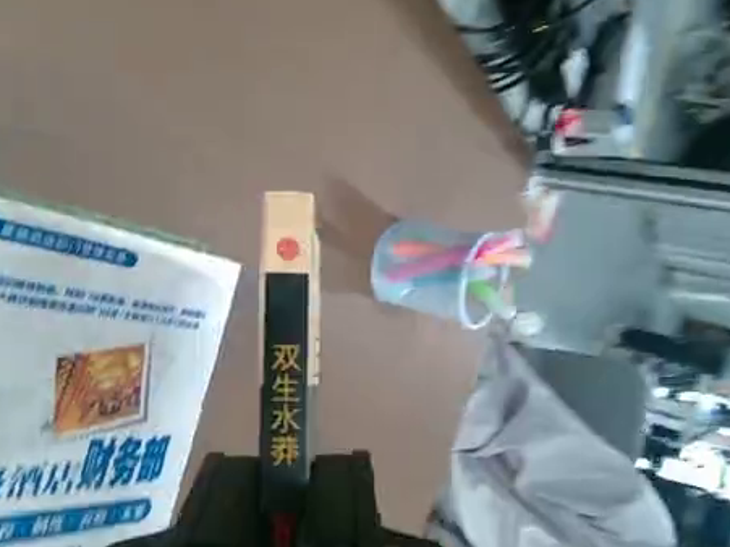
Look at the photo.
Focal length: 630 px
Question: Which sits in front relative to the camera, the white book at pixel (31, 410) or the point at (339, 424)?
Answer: the white book at pixel (31, 410)

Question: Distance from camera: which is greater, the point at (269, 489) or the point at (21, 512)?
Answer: the point at (21, 512)

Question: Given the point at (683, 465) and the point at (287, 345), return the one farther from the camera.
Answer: the point at (683, 465)

